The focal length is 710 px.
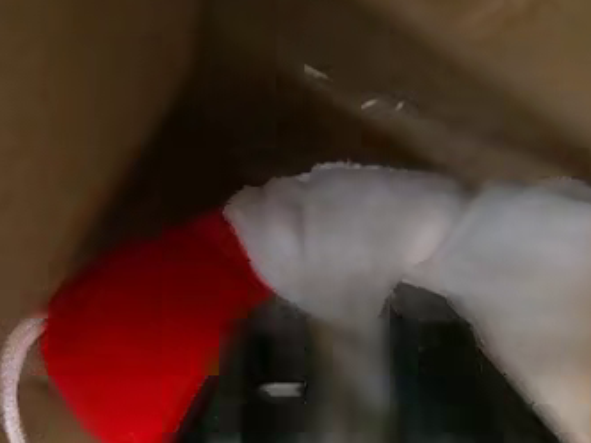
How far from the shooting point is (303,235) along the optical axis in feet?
0.340

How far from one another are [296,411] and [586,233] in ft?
0.193

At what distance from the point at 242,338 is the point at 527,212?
0.169 feet

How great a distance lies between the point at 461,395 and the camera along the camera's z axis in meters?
0.073

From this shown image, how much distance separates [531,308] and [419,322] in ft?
0.090

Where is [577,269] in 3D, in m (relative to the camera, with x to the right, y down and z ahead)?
(0.043, 0.007, 0.108)

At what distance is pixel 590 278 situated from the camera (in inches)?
4.24

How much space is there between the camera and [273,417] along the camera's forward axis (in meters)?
0.074

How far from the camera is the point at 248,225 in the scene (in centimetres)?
10.5

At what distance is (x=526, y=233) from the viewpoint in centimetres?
10.8

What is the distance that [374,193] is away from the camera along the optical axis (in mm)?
108

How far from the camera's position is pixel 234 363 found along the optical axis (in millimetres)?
79

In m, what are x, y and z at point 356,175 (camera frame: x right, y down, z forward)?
(0.010, -0.007, 0.111)

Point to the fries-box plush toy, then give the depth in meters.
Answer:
[422, 230], 0.106 meters
